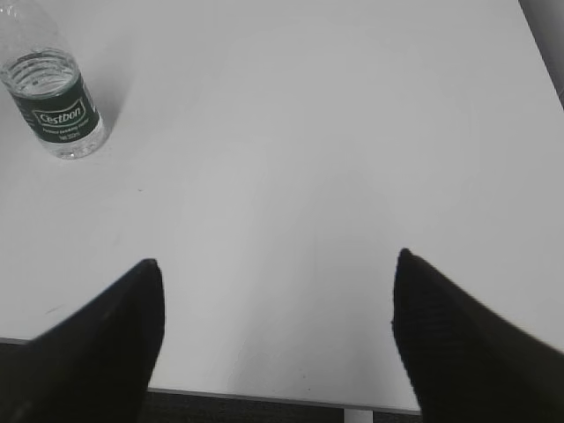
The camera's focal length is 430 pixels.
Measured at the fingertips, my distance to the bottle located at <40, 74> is 0.319 meters.
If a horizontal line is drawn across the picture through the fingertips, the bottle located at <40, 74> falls above it.
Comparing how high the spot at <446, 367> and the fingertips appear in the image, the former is lower.
